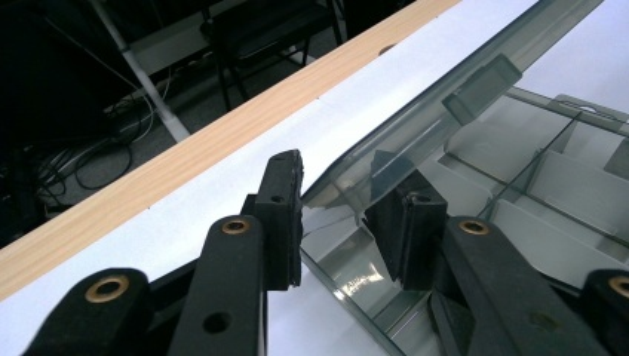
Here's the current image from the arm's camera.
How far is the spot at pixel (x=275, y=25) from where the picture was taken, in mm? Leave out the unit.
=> 1076
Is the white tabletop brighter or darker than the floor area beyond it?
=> Brighter
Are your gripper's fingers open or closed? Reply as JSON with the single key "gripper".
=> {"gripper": "open"}
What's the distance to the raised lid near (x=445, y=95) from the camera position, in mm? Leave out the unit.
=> 88
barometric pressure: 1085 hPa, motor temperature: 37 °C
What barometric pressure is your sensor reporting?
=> 1085 hPa
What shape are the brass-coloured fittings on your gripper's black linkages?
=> Round, ring-shaped
